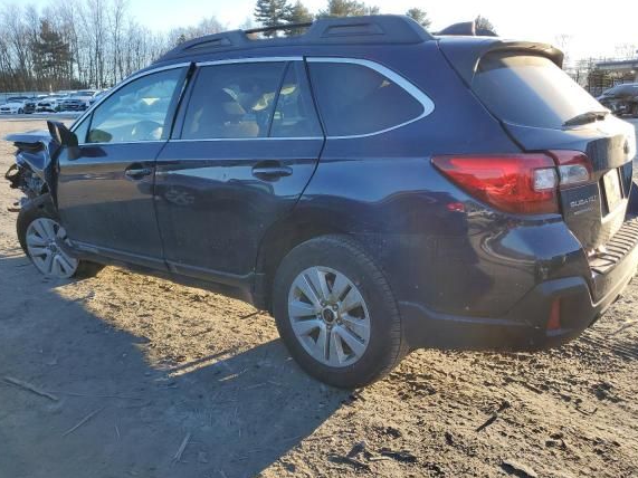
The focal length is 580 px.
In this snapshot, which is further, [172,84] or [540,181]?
[172,84]

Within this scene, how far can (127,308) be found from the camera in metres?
4.60

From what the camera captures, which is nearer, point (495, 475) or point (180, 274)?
point (495, 475)

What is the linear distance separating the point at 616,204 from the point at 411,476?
70.8 inches

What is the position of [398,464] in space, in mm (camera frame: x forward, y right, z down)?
(2643, 359, 1017)

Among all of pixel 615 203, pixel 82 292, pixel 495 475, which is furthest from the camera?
pixel 82 292

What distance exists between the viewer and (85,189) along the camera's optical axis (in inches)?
181

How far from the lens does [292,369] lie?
3531 mm

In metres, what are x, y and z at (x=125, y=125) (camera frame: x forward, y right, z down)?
(4.38, -1.45, -0.85)

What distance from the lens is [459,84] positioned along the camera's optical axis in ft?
9.21

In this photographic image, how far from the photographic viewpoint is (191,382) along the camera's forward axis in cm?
342

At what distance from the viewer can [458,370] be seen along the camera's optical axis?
137 inches

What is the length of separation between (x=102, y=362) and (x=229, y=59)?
82.3 inches

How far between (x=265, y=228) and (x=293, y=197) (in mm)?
299

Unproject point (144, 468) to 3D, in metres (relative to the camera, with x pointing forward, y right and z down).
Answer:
(2.68, -0.79, 1.04)

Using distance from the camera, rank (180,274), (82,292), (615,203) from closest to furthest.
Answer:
(615,203) → (180,274) → (82,292)

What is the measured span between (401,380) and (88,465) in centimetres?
169

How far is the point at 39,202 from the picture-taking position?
5295 millimetres

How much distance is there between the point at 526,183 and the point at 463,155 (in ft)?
1.00

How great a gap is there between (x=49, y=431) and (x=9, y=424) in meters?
0.25

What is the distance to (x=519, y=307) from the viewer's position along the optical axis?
2.63 m

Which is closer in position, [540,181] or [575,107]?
[540,181]

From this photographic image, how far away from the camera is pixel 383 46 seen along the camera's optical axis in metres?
3.08
